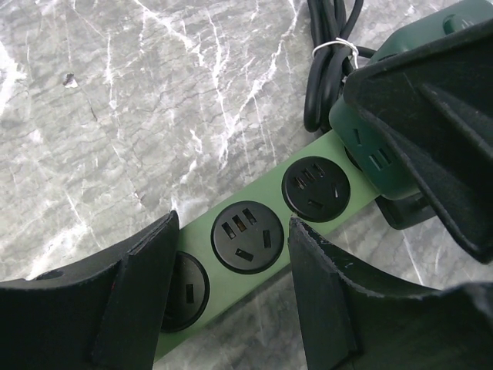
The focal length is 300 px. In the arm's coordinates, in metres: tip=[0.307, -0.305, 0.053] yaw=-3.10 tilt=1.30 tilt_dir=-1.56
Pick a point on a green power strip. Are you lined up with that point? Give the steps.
Green power strip: at (265, 185)
Spot straight below the gripper: (233, 223)
Error right in the image ≈ 0.016 m
Error up in the image ≈ 0.021 m
Image right, in the arm's axes = (cos(yaw), sin(yaw)) = (cos(-3.10), sin(-3.10)) = (-0.999, -0.042)
Image up, in the arm's axes = (-sin(yaw), cos(yaw)) = (0.042, -0.999)
Move = error right * image right + error up * image up = 0.016 * (-0.999, -0.042) + 0.021 * (0.042, -0.999) = (-0.015, -0.022) m
Goal = tip + move = (0.307, -0.305) + (-0.015, -0.022) = (0.292, -0.327) m
Length of the move = sqrt((-0.015)^2 + (-0.022)^2) = 0.027 m
Lined up (within 0.02 m)? 0.027 >= 0.02, so no
